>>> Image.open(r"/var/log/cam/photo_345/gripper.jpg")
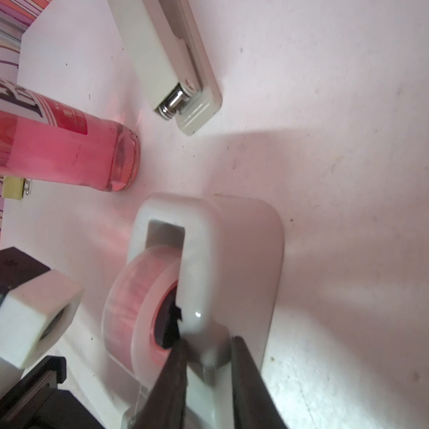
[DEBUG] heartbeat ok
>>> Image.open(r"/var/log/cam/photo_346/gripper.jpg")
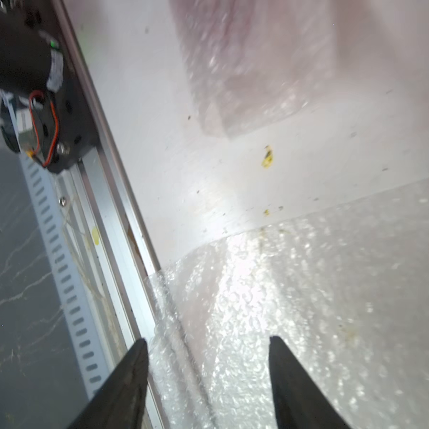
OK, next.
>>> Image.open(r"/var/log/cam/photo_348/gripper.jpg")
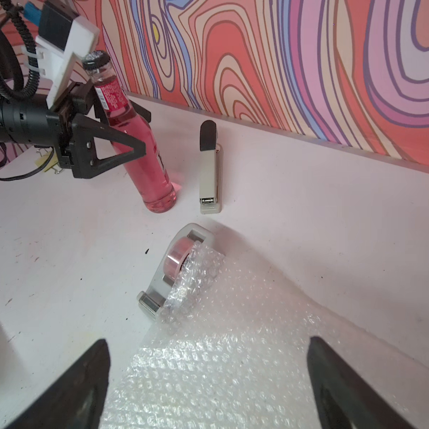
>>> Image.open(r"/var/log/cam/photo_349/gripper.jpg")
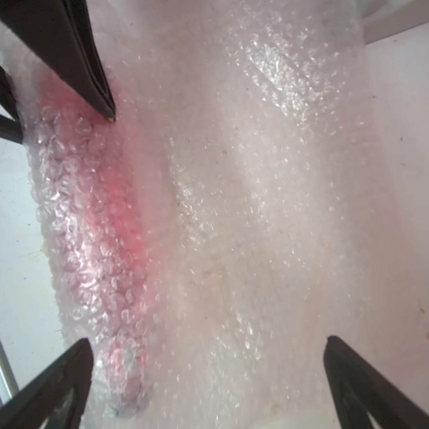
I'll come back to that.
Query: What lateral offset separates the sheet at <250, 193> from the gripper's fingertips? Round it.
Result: 0.03 m to the right, roughly.
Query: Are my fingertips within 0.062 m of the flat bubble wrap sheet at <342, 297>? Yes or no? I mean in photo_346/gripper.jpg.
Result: No.
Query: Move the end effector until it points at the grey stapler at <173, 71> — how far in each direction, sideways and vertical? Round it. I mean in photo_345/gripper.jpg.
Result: Correction is 0.02 m to the left and 0.09 m up.
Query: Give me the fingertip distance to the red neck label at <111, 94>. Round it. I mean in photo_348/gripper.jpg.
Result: 0.28 m.
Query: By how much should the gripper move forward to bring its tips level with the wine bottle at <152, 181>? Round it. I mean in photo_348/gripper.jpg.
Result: About 0.26 m, forward only.
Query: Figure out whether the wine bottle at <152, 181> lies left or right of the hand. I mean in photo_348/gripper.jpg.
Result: From what I can see, left.
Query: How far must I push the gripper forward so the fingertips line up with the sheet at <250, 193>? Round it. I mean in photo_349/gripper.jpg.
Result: 0.12 m ahead.
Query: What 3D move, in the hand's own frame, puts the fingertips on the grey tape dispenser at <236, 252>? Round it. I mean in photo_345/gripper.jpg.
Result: 0.01 m to the right, 0.03 m up and 0.02 m forward to get there.
